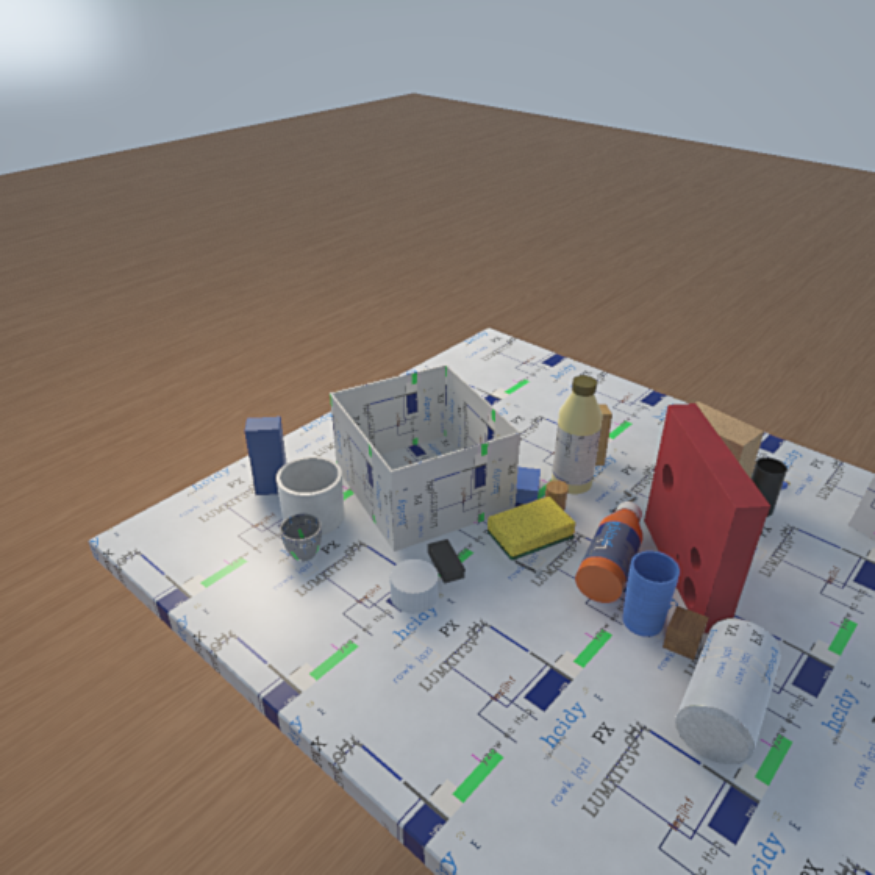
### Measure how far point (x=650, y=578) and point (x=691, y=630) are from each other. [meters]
0.067

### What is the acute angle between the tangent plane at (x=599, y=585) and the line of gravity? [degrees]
0

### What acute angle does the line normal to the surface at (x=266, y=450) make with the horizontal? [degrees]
0

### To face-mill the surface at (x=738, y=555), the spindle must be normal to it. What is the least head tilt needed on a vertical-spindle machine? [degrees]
90

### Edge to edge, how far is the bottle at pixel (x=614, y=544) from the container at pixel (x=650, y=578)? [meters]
0.006

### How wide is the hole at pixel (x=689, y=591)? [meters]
0.032

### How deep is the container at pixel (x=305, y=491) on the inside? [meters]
0.061

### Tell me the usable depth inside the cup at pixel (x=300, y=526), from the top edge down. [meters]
0.032

